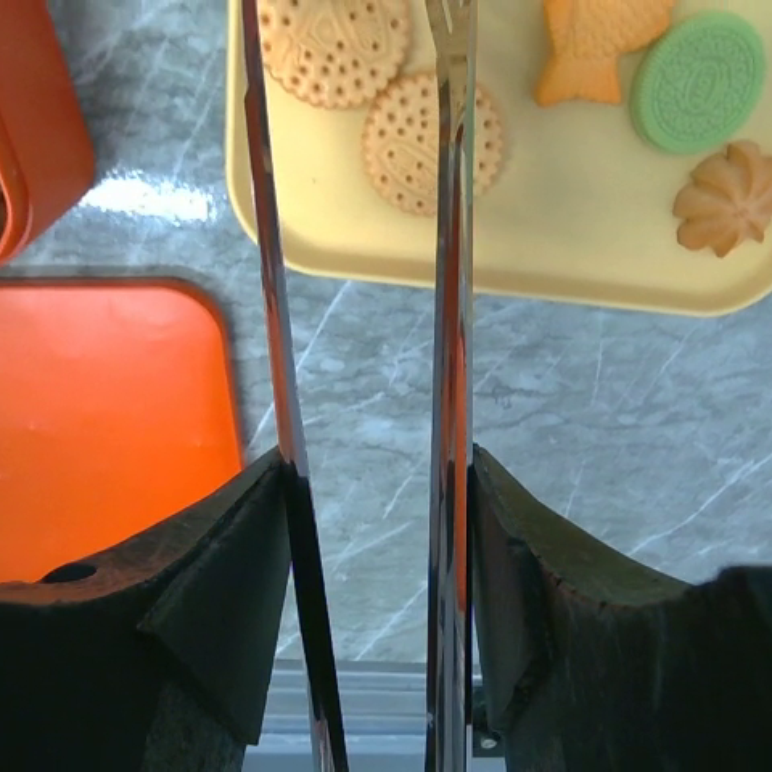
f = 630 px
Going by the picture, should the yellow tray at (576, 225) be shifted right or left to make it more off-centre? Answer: Right
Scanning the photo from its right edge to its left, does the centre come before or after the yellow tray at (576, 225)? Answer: After
